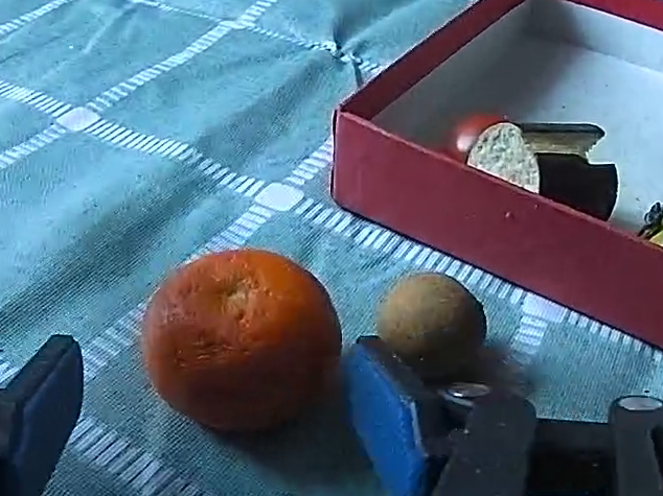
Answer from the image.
Which way does the orange @ <243, 339> slide in the picture if it's pulled away from the brown fruit @ <429, 321>, right or left?
Options: right | left

left

If a card slides sideways across the lens and the brown fruit @ <429, 321> is still visible after the orange @ <243, 339> is hidden, which side did the card come from, left or right?
Options: left | right

left

